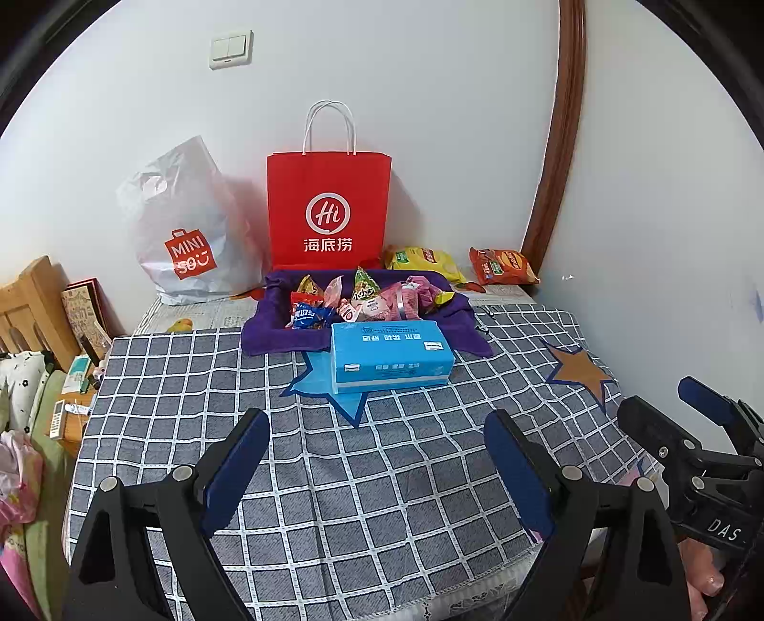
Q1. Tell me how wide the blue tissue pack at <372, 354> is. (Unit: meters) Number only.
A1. 0.091

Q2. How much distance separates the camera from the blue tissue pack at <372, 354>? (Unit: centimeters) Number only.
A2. 36.2

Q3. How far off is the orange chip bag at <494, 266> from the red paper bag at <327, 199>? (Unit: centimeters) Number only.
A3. 44.2

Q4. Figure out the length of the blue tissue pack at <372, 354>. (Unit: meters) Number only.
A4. 0.156

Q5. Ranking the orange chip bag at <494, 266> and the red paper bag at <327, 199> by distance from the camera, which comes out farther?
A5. orange chip bag

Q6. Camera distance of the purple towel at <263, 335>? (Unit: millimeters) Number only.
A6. 407

